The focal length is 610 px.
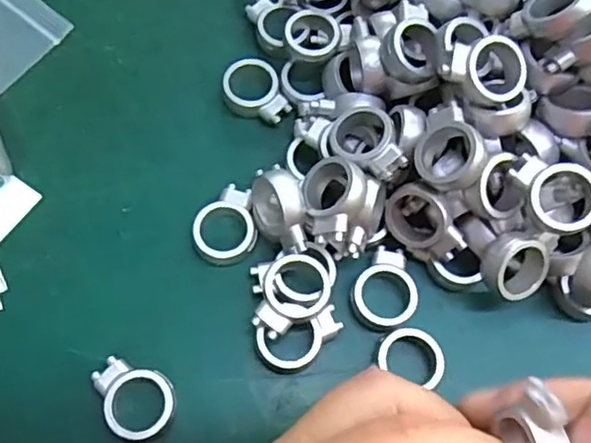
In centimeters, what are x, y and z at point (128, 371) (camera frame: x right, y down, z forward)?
(-6.4, 5.7, 23.4)

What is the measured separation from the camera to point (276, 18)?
291 mm

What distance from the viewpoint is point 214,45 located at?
0.295 m

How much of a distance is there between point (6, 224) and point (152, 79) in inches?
3.67

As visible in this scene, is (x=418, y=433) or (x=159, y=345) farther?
(x=159, y=345)

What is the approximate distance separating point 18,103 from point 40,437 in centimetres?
14.8

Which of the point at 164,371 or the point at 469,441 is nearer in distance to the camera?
the point at 469,441

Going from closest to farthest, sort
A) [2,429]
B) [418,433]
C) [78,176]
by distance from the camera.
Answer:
[418,433] < [2,429] < [78,176]

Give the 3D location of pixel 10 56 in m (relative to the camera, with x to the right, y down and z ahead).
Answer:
(-0.134, -0.078, 0.286)

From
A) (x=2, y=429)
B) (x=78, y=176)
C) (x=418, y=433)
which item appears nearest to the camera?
(x=418, y=433)

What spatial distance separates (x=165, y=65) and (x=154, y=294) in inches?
4.41

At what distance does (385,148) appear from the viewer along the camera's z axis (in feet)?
0.796

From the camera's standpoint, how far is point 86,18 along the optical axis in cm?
29.7

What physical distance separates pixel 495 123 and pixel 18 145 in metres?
0.204

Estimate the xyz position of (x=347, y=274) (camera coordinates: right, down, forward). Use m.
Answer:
(0.021, 0.022, 0.256)

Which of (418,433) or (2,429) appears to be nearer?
(418,433)

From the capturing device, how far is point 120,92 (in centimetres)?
28.6

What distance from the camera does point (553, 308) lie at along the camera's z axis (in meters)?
0.261

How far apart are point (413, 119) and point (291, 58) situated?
6.7cm

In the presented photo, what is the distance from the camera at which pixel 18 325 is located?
0.802 feet

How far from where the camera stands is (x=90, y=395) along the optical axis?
232 millimetres

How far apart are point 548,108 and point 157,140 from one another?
0.546 ft

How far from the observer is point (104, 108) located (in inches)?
11.13
